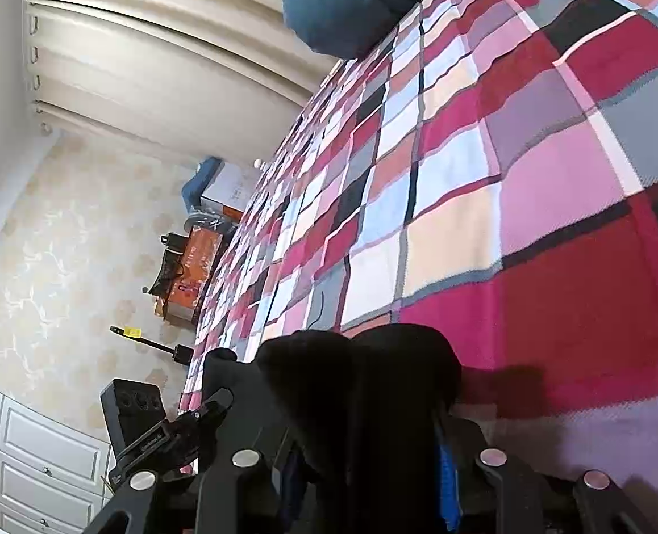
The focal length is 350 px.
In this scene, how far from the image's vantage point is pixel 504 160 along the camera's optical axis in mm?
163

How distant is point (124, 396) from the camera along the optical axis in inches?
12.03

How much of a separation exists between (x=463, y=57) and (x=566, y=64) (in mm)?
148

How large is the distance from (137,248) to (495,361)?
2.506 metres

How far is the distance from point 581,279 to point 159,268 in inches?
97.42

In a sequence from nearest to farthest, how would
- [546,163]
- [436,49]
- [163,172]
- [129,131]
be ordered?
[546,163] < [436,49] < [129,131] < [163,172]

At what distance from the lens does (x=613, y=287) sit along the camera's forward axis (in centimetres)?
8.4

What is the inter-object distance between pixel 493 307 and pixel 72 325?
2.500m

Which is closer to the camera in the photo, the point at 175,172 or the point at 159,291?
the point at 159,291

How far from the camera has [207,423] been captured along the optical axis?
0.275 meters

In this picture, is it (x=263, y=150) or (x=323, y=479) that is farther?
(x=263, y=150)

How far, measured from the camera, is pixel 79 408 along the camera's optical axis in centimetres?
168.0

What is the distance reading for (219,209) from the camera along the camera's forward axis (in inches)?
85.11

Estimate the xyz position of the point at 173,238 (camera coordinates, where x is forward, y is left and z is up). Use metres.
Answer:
(2.159, 1.032, 0.205)

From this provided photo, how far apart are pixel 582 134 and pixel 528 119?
0.045m

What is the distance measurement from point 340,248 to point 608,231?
240 millimetres

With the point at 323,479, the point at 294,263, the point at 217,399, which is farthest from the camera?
the point at 294,263

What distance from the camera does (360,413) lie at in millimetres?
88

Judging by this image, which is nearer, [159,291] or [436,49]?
[436,49]

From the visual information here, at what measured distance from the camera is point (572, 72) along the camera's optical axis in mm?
133

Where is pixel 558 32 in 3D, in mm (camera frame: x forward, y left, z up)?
(153, -141, 162)

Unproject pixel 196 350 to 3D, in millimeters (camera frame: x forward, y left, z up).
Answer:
(1159, 476, -284)

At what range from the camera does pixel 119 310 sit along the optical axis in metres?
2.021
